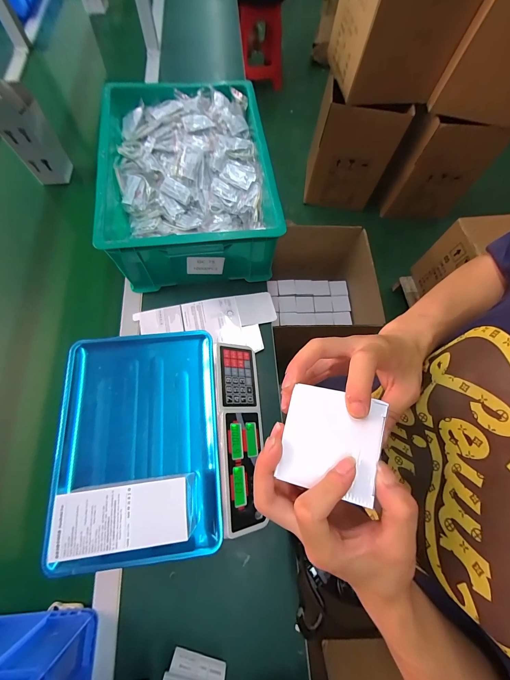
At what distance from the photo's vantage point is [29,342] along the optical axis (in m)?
0.730

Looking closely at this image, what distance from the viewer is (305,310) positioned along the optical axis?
1137 mm

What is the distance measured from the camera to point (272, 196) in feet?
1.826

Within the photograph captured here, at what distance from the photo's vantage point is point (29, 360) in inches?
28.57

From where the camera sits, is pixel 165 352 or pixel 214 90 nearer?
pixel 165 352

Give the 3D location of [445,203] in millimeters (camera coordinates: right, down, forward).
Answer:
(1175, -841, 1683)

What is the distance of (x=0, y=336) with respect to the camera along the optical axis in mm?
689

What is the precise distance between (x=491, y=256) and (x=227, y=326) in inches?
17.85

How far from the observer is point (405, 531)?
6.70 inches

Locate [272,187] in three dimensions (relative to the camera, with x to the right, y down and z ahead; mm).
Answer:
(37, -315, 564)

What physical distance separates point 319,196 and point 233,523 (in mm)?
1908

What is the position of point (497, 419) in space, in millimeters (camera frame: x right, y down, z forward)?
(172, 57, 193)

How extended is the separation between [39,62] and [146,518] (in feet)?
5.197

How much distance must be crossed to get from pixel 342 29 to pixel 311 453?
1834 millimetres

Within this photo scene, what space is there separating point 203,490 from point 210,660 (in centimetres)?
26.9

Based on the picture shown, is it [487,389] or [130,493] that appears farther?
[130,493]

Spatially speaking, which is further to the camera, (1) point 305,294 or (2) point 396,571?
(1) point 305,294

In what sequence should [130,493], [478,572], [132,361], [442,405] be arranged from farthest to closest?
1. [132,361]
2. [130,493]
3. [442,405]
4. [478,572]

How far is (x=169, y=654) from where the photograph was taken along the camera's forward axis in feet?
1.417

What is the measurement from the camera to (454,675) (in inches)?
8.05

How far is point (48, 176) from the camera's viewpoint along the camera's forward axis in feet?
2.426

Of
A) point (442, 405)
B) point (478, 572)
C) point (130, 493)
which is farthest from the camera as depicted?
point (130, 493)

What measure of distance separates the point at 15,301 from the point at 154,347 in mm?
526
